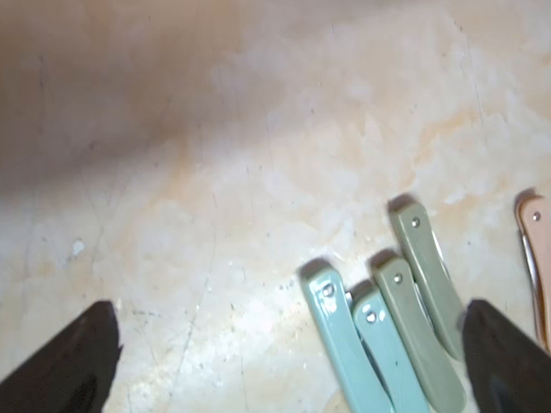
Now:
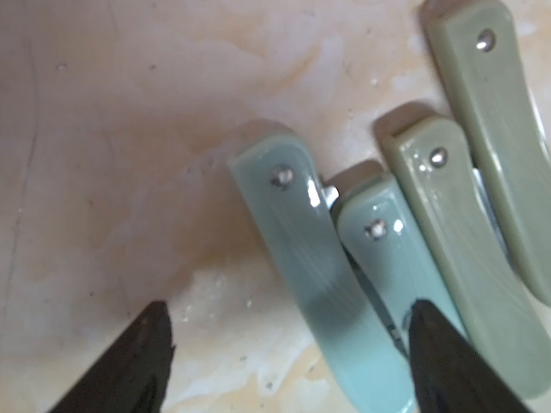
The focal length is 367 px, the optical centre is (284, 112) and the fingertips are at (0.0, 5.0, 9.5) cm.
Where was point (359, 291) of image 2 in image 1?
[364, 353]
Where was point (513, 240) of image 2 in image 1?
[436, 322]
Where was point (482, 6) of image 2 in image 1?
[413, 207]
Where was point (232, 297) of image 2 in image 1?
[296, 361]
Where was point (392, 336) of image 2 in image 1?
[380, 381]
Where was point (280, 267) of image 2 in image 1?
[324, 340]
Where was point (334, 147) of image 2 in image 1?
[350, 273]
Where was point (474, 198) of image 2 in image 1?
[416, 299]
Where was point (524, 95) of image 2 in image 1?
[434, 247]
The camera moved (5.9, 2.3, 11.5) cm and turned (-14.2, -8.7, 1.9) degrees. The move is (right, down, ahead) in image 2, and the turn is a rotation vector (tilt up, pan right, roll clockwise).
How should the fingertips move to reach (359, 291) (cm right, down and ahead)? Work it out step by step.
In image 1: (364, 353)
Lens distortion: small
Without the rotation = (364, 353) rotated by (14.2, 8.7, -1.9) degrees = (418, 243)
Parallax in x = 418 - 359 = 59 px
Pixels from centre = 418 - 284 = 134 px
Depth = (focal length * move right - pixels from centre * move ahead) / parallax = (367 * 5.9 - 134 * 11.5) / 59 = (2165.3 - 1541) / 59 = 624.3 / 59 = 10.6 cm
Right of the camera ≈ 2.2 cm
Down from the camera ≈ 4.9 cm
From the fingertips = (right, down, depth) - fingertips = (2.2, 4.9, 10.6) - (0.0, 5.0, 9.5) = (2.2, -0.1, 1.1) cm
If I closed now, would that point be between the fingertips? maybe
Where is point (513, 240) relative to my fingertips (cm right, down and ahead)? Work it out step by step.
In image 1: (436, 322)
Lens distortion: small
Without the rotation = (436, 322) rotated by (14.2, 8.7, -1.9) degrees = (492, 219)
Parallax in x = 492 - 513 = -21 px
Pixels from centre = 492 - 284 = 208 px
Depth = (focal length * move right - pixels from centre * move ahead) / parallax = (367 * 5.9 - 208 * 11.5) / (-21) = (2165.3 - 2392) / (-21) = -226.7 / (-21) = 10.8 cm
Right of the camera ≈ 6.8 cm
Down from the camera ≈ 3.5 cm
From the fingertips = (right, down, depth) - fingertips = (6.8, 3.5, 10.8) - (0.0, 5.0, 9.5) = (6.8, -1.5, 1.3) cm
If I closed now, would that point be between the fingertips? no
